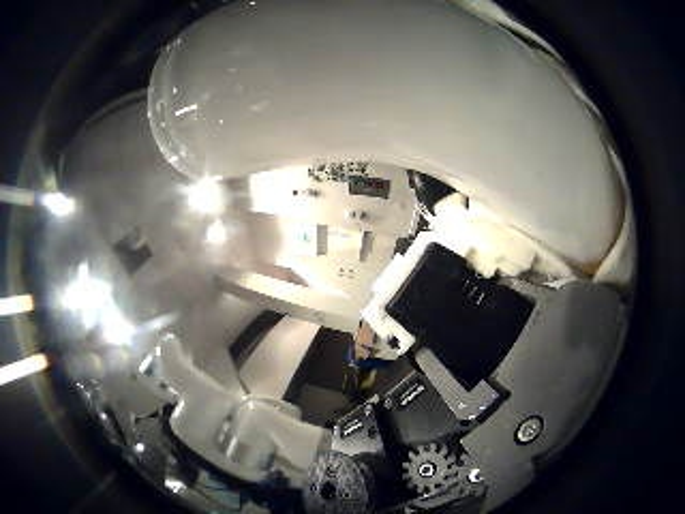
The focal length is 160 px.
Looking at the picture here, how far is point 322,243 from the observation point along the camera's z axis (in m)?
3.623

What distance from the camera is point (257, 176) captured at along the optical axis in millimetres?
2977

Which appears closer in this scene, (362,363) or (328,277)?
(362,363)

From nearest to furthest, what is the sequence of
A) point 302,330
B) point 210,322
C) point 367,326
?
point 367,326
point 210,322
point 302,330

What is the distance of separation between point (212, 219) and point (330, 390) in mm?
4870

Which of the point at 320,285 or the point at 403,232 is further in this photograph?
the point at 320,285

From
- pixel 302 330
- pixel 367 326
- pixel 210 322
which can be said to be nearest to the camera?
pixel 367 326

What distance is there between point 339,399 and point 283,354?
1789 mm

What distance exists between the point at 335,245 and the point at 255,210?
6.383 feet

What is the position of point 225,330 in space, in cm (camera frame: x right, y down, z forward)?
(-287.8, 195.7, 331.4)

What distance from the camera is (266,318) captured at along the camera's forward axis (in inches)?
188.09

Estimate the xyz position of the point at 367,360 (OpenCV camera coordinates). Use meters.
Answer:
(0.493, 1.984, 2.643)

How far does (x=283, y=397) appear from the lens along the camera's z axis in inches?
102.44

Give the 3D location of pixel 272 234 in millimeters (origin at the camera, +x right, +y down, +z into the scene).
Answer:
(-1640, -455, 3788)

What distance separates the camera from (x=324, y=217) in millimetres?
3072

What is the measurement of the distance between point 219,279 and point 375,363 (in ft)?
12.434

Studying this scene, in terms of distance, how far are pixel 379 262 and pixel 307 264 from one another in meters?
1.737

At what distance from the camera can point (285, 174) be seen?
284.5 cm

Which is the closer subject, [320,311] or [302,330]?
[320,311]

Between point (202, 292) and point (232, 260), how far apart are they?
3.505ft

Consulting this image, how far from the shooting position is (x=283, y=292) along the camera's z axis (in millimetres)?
3039

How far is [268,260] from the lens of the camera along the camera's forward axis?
420.5 cm

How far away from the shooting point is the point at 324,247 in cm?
366.0
